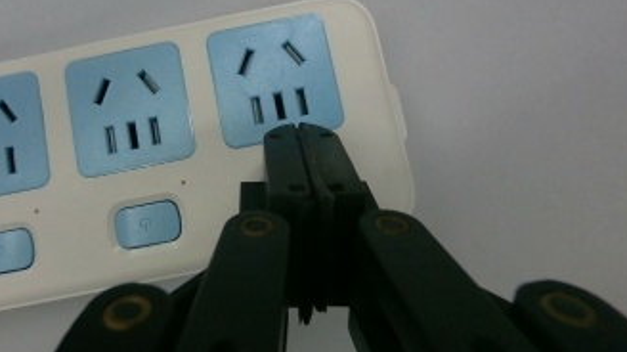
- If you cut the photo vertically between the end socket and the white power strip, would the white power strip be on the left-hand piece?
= yes
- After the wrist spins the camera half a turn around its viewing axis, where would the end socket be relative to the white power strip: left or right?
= left
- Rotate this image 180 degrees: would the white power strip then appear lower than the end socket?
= no
